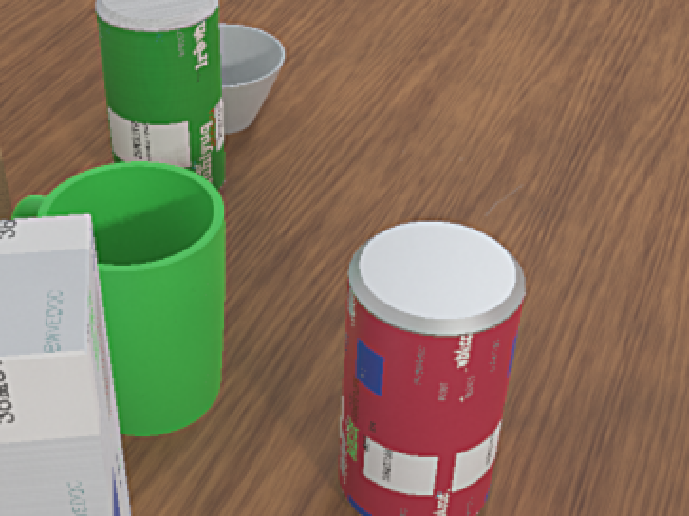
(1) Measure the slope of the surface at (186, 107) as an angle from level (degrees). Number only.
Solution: 90
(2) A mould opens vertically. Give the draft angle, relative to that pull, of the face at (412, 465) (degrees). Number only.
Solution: 0
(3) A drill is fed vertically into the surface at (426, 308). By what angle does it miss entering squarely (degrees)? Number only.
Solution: 2
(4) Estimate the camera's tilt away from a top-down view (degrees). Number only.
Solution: 52
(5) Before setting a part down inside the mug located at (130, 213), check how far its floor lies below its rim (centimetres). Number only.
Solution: 9.7
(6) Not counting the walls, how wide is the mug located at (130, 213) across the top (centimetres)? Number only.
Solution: 7.2
